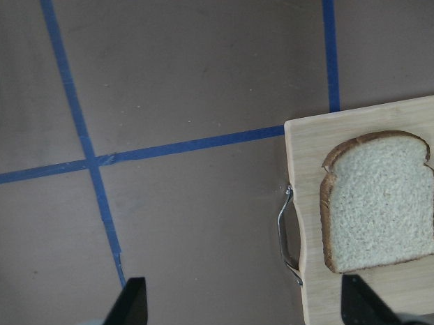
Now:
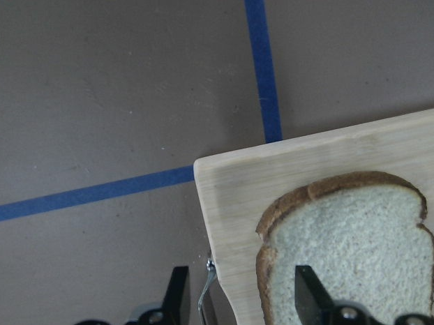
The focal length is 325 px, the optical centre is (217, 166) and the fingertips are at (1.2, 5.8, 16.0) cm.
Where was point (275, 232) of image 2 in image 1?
[336, 163]
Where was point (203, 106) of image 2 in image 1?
[294, 88]
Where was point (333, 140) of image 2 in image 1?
[372, 110]
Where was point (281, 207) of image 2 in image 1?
[340, 148]
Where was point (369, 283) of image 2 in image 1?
[393, 203]
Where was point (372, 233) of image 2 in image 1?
[396, 168]
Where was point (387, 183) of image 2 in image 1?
[406, 135]
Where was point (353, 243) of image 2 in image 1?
[383, 174]
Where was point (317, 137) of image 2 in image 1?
[362, 108]
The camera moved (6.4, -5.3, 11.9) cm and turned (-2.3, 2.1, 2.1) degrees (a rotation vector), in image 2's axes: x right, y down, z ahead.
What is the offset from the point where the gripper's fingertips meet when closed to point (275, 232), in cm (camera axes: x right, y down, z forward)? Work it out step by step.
Match in image 1: (336, 163)
Lens distortion: small
With the camera's turn undone = (336, 163) rotated by (2.3, -2.1, -2.1) degrees = (322, 146)
Parallax in y = 146 - 232 = -86 px
Pixels from centre = 146 - 166 = -20 px
Depth = (focal length * move down - pixels from centre * move ahead) / parallax = (325 * (-5.3) - (-20) * 11.9) / (-86) = (-1722.5 - (-238)) / (-86) = -1484.5 / (-86) = 17.3 cm
Right of the camera = (x - centre x) * depth / focal length = (275 - 217) * 17.3 / 325 = 3.1 cm
Down from the camera = (y - centre y) * depth / focal length = (232 - 166) * 17.3 / 325 = 3.5 cm
Offset = (right, down, depth) - fingertips = (3.1, 3.5, 17.3) - (1.2, 5.8, 16.0) = (1.9, -2.3, 1.3) cm
Between the fingers? no
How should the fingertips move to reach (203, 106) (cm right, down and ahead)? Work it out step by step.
Match in image 1: (294, 88)
Lens distortion: small
With the camera's turn undone = (294, 88) rotated by (2.3, -2.1, -2.1) degrees = (279, 72)
Parallax in x = 279 - 203 = 76 px
Pixels from centre = 279 - 217 = 62 px
Depth = (focal length * move right - pixels from centre * move ahead) / parallax = (325 * 6.4 - 62 * 11.9) / 76 = (2080 - 737.8) / 76 = 1342.2 / 76 = 17.7 cm
Right of the camera = (x - centre x) * depth / focal length = (203 - 217) * 17.7 / 325 = -0.8 cm
Down from the camera = (y - centre y) * depth / focal length = (106 - 166) * 17.7 / 325 = -3.3 cm
Offset = (right, down, depth) - fingertips = (-0.8, -3.3, 17.7) - (1.2, 5.8, 16.0) = (-2.0, -9.1, 1.7) cm
Between the fingers? no
